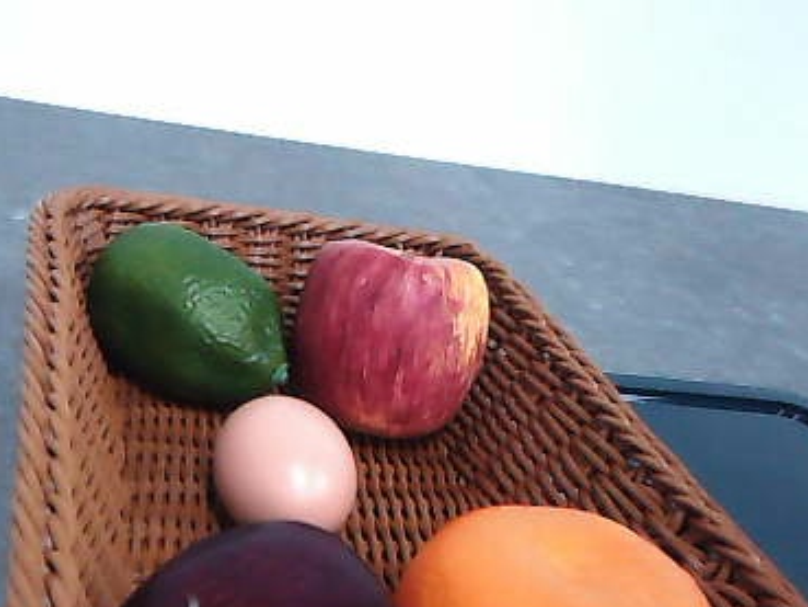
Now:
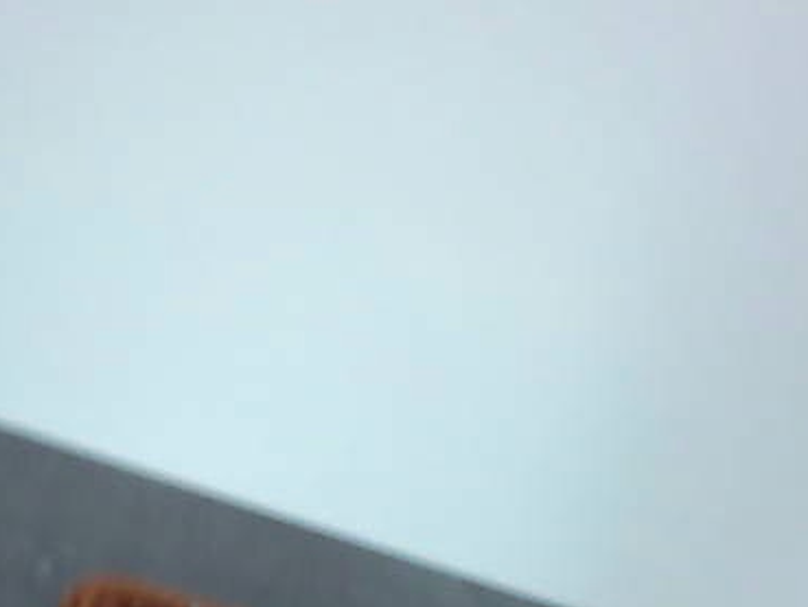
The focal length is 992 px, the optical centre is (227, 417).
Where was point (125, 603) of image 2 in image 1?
[104, 207]
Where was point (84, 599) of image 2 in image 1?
[56, 210]
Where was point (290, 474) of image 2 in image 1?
[270, 84]
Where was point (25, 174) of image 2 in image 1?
out of view
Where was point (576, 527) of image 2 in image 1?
[590, 85]
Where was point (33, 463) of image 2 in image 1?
out of view
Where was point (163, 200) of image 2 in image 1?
out of view
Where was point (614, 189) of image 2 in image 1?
out of view
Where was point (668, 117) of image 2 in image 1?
out of view
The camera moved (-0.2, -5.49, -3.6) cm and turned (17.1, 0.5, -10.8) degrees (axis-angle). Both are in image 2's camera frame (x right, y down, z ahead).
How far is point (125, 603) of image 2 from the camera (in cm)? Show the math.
In image 1: (104, 207)
Lens distortion: small
Without the rotation = (104, 207) rotated by (-17.1, -0.5, 10.8) degrees = (111, 485)
Parallax in y = 485 - 603 = -118 px
Pixels from centre = 485 - 417 = 68 px
Depth = (focal length * move down - pixels from centre * move ahead) / parallax = (992 * (-5.49) - 68 * (-3.6)) / (-118) = (-5446.08 - (-244.8)) / (-118) = -5201.28 / (-118) = 44.1 cm
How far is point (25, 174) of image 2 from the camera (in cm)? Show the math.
In image 1: out of view, so can't triangulate
Depth ≈ 68.4 cm
